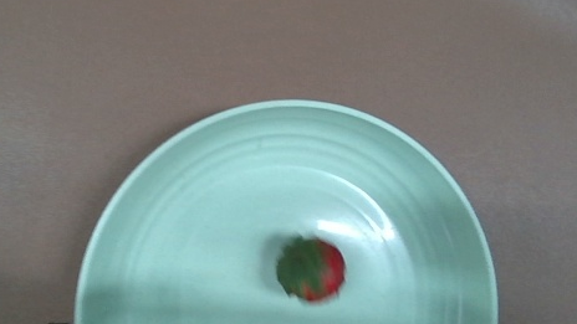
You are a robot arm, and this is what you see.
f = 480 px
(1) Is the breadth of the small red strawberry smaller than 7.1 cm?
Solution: yes
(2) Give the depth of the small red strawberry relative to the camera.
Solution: 22.5 cm
